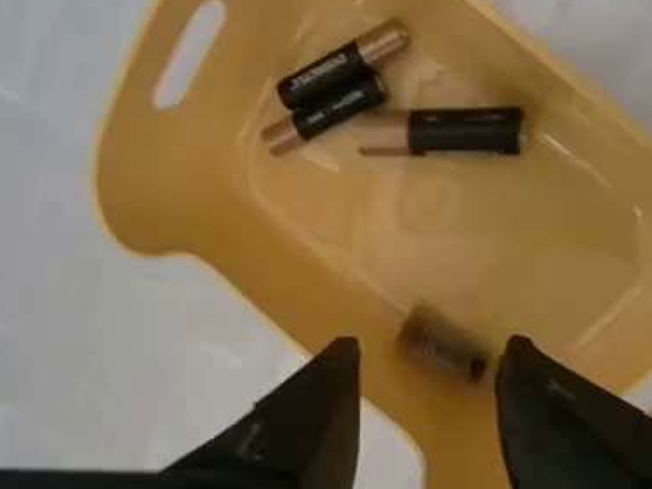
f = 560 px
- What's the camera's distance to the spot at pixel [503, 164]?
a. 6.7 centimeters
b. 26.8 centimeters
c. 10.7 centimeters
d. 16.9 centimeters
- d.
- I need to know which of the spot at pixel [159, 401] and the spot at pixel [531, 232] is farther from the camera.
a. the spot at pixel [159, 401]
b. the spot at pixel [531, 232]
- a.
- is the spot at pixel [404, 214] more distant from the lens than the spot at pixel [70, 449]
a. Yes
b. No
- b.
